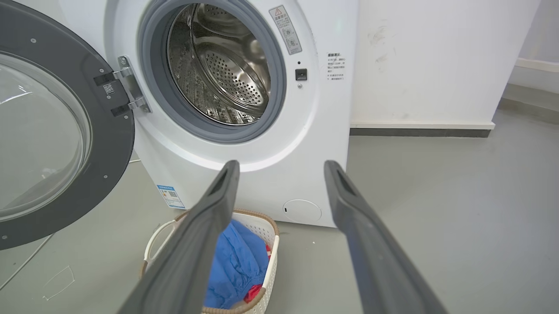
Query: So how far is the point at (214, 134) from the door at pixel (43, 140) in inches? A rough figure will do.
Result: 13 inches
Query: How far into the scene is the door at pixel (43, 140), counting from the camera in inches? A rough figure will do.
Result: 16 inches
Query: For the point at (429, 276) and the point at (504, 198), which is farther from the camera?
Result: the point at (504, 198)
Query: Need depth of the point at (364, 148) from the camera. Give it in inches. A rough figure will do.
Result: 41 inches
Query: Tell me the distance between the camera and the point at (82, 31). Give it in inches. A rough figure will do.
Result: 18 inches
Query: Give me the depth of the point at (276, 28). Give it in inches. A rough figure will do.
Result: 15 inches
